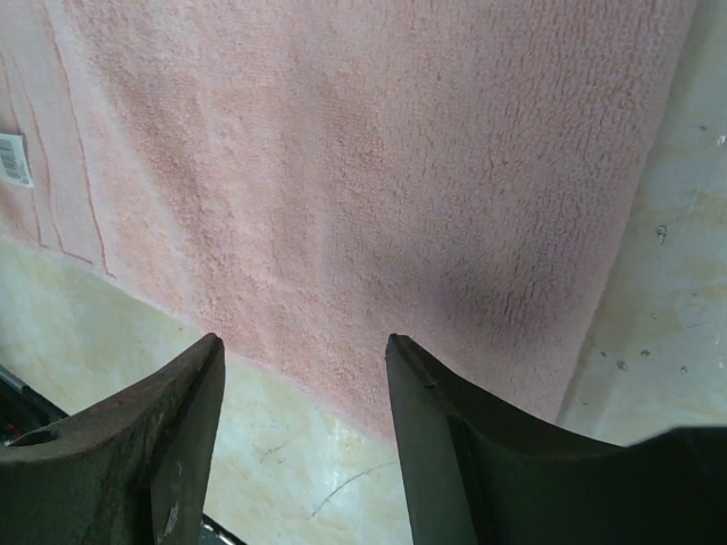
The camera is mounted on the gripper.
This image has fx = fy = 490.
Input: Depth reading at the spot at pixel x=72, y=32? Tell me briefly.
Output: Roughly 199 mm from the viewpoint.
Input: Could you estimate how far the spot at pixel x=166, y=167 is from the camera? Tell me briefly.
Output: Looks like 192 mm.
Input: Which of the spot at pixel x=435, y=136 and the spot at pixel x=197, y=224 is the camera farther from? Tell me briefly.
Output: The spot at pixel x=197, y=224, I'd say.
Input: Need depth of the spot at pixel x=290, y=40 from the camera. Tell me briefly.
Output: The camera is 156 mm from the spot at pixel x=290, y=40.
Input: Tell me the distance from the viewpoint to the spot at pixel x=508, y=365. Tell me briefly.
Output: Maybe 163 mm.
